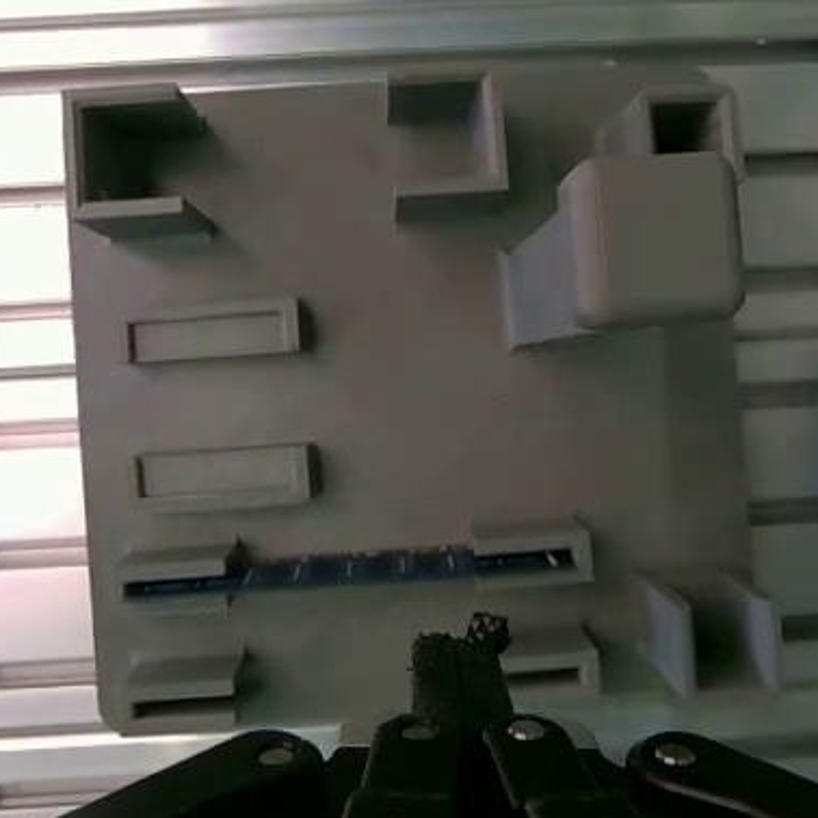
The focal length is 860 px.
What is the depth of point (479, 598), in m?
0.280
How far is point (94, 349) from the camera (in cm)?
27.9
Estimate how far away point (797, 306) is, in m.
0.293
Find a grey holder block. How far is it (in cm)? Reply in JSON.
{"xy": [444, 124], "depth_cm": 28.0}
